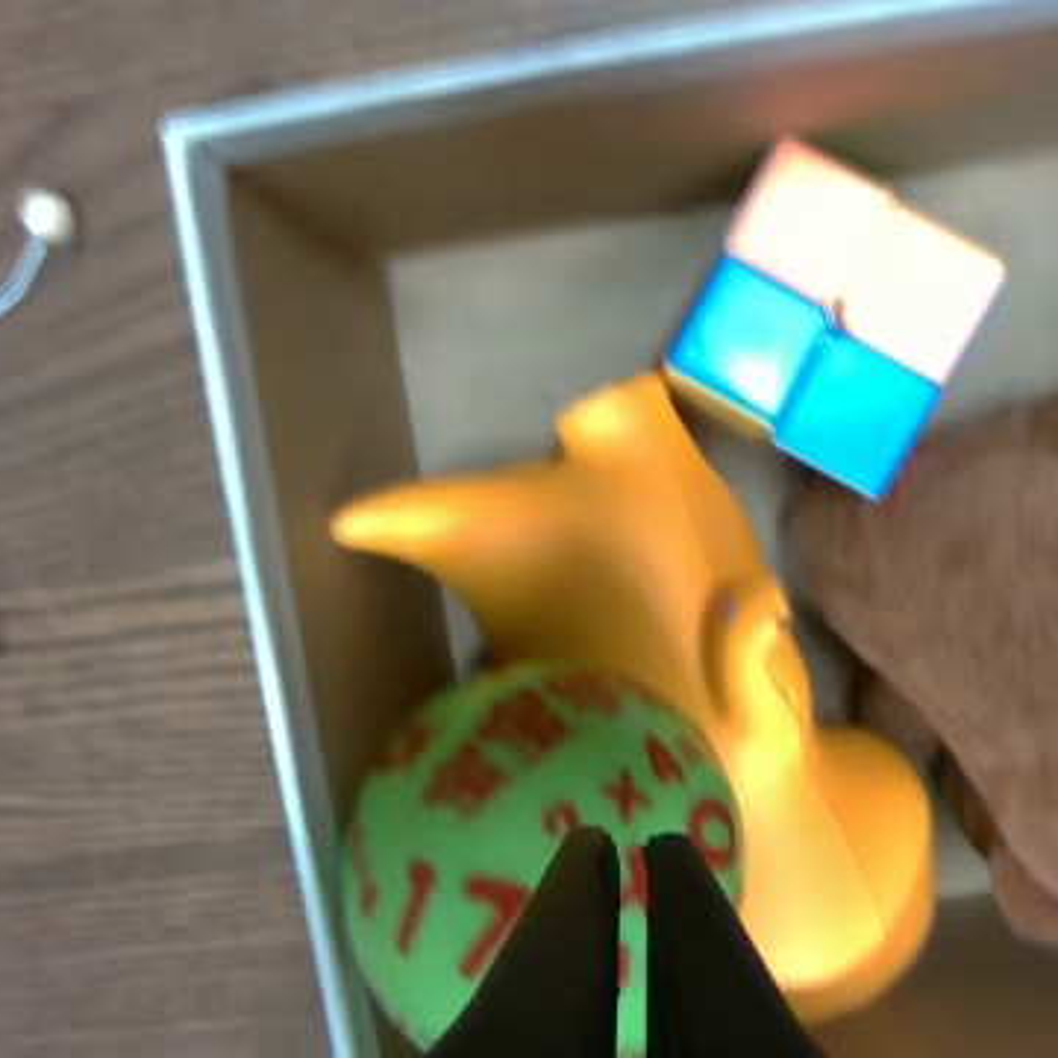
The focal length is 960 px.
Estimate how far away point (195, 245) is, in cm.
13.8
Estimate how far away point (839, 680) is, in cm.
23.6
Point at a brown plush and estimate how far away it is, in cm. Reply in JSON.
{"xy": [1056, 598], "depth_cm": 15.8}
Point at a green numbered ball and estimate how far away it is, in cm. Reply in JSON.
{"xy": [548, 750], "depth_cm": 13.2}
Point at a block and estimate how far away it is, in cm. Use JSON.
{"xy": [853, 421], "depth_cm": 18.5}
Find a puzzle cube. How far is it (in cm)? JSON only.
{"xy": [853, 289], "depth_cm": 18.4}
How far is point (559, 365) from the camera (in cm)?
23.7
